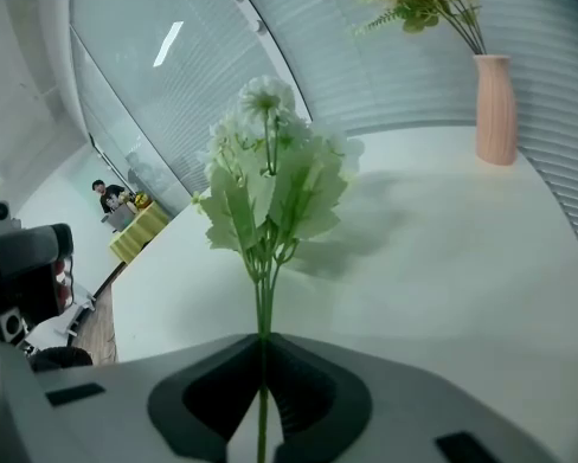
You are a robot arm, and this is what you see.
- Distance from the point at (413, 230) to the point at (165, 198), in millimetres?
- 2065 millimetres
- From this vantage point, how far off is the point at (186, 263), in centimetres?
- 27.1 centimetres
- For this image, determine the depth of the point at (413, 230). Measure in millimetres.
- 160 millimetres
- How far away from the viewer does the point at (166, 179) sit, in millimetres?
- 1222 millimetres
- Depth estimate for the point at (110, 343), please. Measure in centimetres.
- 112.8 centimetres
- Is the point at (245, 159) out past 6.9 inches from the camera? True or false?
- false
